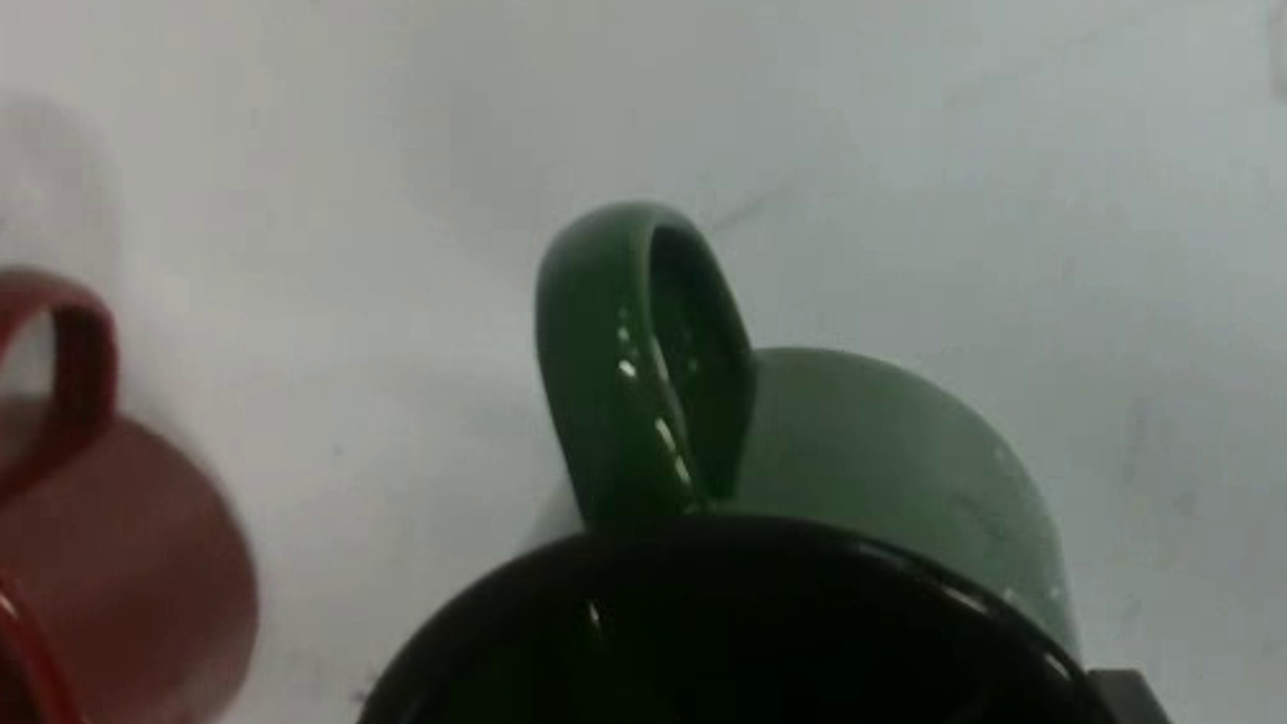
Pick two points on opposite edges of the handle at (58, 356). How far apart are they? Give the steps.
Real size ≈ 3.8 cm
Endpoints: (58, 277), (58, 461)
Size in the image = 461 - 277 = 184 px
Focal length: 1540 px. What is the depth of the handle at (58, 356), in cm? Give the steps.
Depth = focal length · real size / size in the image = 1540 · 3.8 / 184 = 31.8 cm
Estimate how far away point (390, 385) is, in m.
0.336
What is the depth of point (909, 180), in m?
0.320
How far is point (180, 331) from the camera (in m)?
0.335
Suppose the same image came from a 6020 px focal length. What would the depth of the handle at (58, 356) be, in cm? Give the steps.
Depth = focal length · real size / size in the image = 6020 · 3.8 / 184 = 124.3 cm
